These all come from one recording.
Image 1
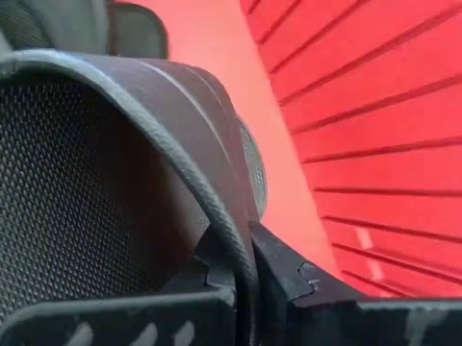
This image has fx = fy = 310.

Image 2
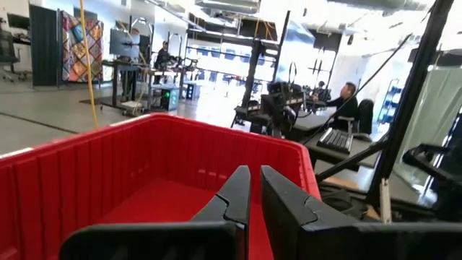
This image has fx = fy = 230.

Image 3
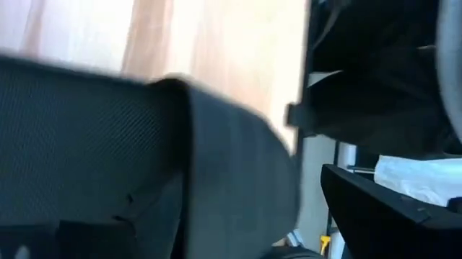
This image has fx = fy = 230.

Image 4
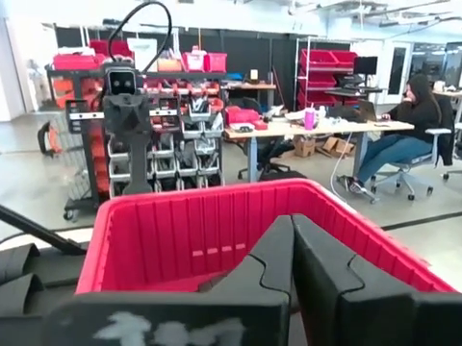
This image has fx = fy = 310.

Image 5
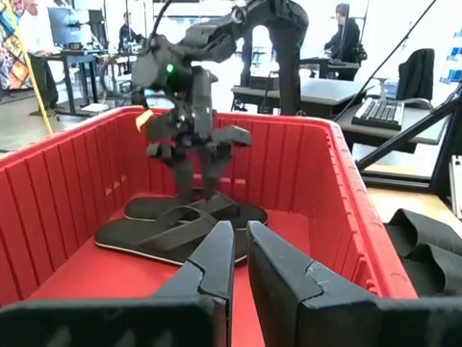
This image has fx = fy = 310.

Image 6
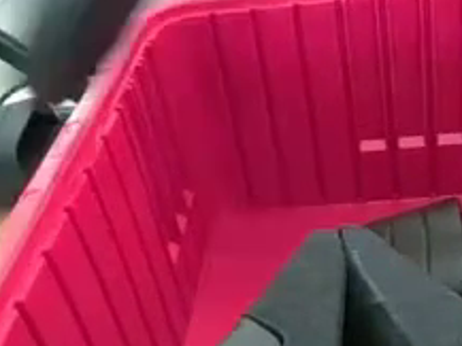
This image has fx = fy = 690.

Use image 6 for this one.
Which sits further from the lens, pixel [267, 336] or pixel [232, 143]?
Pixel [232, 143]

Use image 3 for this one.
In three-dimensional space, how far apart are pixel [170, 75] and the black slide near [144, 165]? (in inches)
2.8 inches

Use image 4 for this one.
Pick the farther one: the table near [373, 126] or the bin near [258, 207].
The table

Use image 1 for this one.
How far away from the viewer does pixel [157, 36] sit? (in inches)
10.7 inches

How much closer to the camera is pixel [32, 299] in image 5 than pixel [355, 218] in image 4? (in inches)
4.9 inches

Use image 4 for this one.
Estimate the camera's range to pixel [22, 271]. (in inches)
24.7 inches

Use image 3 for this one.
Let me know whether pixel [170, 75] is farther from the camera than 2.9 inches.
Yes

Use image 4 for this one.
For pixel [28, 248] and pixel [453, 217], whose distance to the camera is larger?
Pixel [453, 217]

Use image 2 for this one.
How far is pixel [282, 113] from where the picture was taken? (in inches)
27.0 inches

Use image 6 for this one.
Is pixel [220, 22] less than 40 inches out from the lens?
Yes

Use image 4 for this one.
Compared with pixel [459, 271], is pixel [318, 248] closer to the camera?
Yes

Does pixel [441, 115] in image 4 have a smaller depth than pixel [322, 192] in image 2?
No

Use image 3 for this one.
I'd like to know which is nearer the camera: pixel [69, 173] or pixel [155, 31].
Pixel [69, 173]

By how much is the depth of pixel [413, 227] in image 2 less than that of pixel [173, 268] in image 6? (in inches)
18.1 inches

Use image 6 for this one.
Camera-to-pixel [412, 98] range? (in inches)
20.9 inches

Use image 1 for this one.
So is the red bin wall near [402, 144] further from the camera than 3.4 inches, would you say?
Yes

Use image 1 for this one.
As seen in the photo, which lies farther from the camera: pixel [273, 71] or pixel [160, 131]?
Pixel [273, 71]

